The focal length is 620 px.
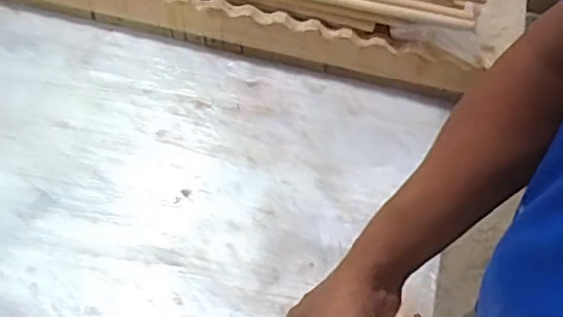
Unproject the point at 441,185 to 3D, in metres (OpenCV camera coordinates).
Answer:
(0.127, 0.021, 0.493)

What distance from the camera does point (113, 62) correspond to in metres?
0.802

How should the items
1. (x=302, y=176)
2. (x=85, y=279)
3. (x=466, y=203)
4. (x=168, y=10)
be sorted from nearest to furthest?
(x=466, y=203) < (x=85, y=279) < (x=302, y=176) < (x=168, y=10)

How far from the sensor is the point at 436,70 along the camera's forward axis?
29.05 inches

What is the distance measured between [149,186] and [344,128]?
0.238 meters

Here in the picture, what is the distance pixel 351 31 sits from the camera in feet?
2.461

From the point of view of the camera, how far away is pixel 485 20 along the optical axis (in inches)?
33.33

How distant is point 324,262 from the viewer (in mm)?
653

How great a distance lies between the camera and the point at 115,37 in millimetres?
825

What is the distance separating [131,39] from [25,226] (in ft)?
0.934

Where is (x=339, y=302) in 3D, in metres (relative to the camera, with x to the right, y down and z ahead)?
(0.047, 0.116, 0.510)

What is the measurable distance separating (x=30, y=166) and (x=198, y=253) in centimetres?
22.1

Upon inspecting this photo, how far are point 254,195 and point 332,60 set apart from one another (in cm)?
20.9

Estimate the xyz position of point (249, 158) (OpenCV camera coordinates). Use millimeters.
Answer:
(-36, 0, 724)

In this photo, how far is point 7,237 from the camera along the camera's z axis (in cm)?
66.0

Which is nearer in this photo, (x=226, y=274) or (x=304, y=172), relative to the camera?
(x=226, y=274)

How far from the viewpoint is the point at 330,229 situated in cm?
67.7

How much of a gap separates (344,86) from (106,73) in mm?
300

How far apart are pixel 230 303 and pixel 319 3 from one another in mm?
365

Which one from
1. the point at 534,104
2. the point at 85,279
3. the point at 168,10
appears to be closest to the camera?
the point at 534,104

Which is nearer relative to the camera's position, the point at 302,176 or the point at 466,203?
the point at 466,203

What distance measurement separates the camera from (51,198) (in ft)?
2.254
